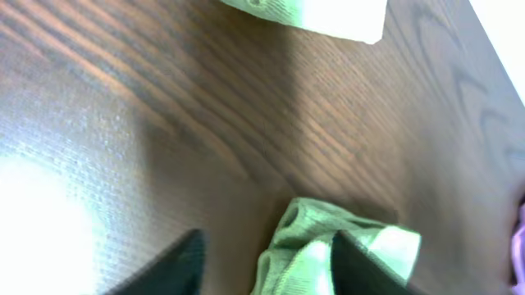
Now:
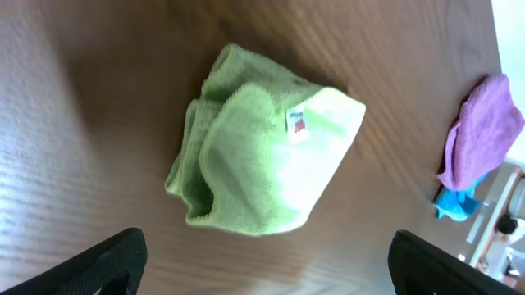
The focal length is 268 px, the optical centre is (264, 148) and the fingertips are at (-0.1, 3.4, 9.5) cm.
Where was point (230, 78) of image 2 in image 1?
[298, 231]
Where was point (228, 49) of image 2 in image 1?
[296, 205]
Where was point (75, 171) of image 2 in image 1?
out of view
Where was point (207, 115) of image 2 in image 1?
[279, 266]
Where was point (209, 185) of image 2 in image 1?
out of view
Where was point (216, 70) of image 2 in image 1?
[286, 225]
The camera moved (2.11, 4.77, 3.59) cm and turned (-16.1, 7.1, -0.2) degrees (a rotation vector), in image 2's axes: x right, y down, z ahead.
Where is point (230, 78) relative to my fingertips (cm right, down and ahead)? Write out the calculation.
Same point in image 1: (298, 231)
Lens distortion: small
Without the rotation = (298, 231) rotated by (16.1, -7.1, 0.2) degrees = (263, 153)
Disparity in y = 153 − 78 = 75 px
Pixels from centre = 153 − 148 = 5 px
Depth = (focal length × move down − pixels from centre × move ahead) ÷ disparity = (268 × 4.77 − 5 × 3.59) ÷ 75 = (1278.36 − 17.95) ÷ 75 = 1260.41 ÷ 75 = 16.8 cm
Right of the camera = (x − centre x) × depth ÷ focal length = (230 − 264) × 16.8 ÷ 268 = -2.1 cm
Down from the camera = (y − centre y) × depth ÷ focal length = (78 − 148) × 16.8 ÷ 268 = -4.4 cm
Offset = (right, down, depth) − fingertips = (-2.1, -4.4, 16.8) − (-0.1, 3.4, 9.5) = (-2.0, -7.8, 7.3) cm
If I closed now, would that point be between the fingertips? no
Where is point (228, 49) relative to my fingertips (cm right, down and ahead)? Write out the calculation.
Same point in image 1: (296, 205)
Lens distortion: small
Without the rotation = (296, 205) rotated by (16.1, -7.1, 0.2) degrees = (262, 129)
Disparity in y = 129 − 49 = 80 px
Pixels from centre = 129 − 148 = -19 px
Depth = (focal length × move down − pixels from centre × move ahead) ÷ disparity = (268 × 4.77 − (-19) × 3.59) ÷ 80 = (1278.36 − (-68.21)) ÷ 80 = 1346.57 ÷ 80 = 16.8 cm
Right of the camera = (x − centre x) × depth ÷ focal length = (228 − 264) × 16.8 ÷ 268 = -2.3 cm
Down from the camera = (y − centre y) × depth ÷ focal length = (49 − 148) × 16.8 ÷ 268 = -6.2 cm
Offset = (right, down, depth) − fingertips = (-2.3, -6.2, 16.8) − (-0.1, 3.4, 9.5) = (-2.2, -9.6, 7.3) cm
If I closed now, would that point be between the fingertips? no
